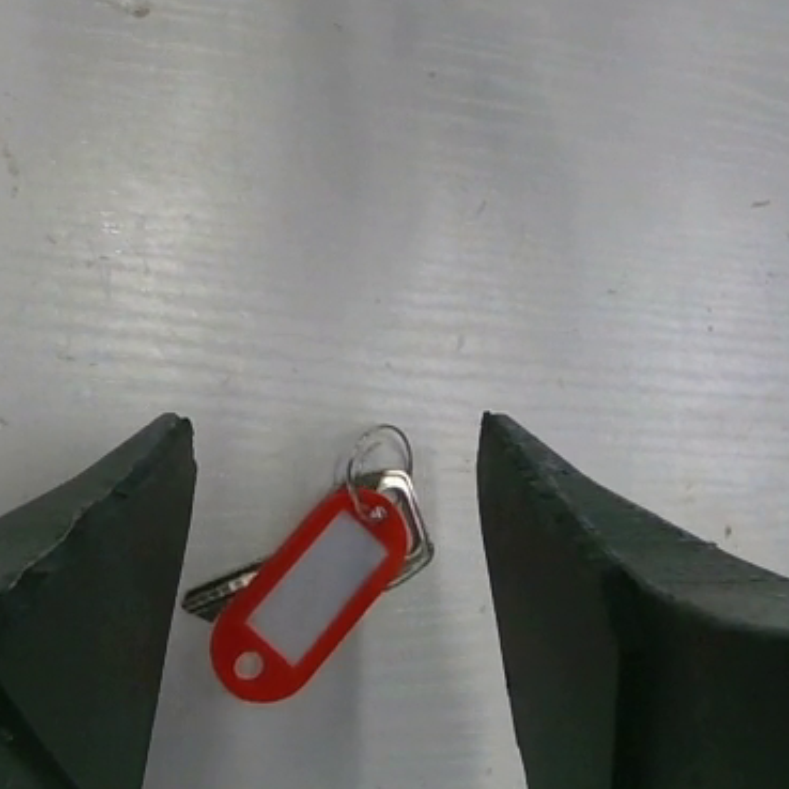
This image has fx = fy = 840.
How wide is the red-tagged key, so I know how far to open the claw?
A: 0.4 inches
B: 0.9 inches
B: 0.9 inches
Tell me how long the red-tagged key is, end to end.
A: 1.9 inches
B: 3.0 inches
C: 1.2 inches
A: 1.9 inches
So how far away from us is the red-tagged key in this picture?
A: 4.3 inches
B: 2.8 inches
C: 6.7 inches
D: 1.8 inches
C: 6.7 inches
